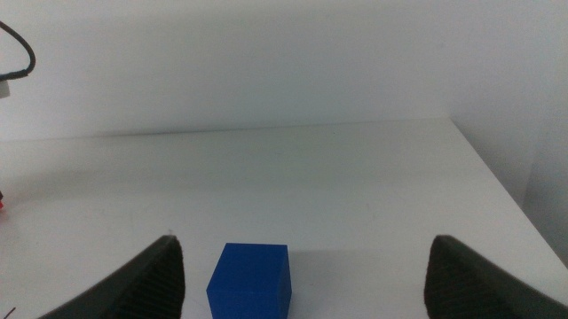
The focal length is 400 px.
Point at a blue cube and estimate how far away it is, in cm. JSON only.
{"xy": [250, 279], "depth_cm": 28.2}
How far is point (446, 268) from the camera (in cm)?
10.5
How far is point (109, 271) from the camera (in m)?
0.372
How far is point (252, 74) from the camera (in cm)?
59.8
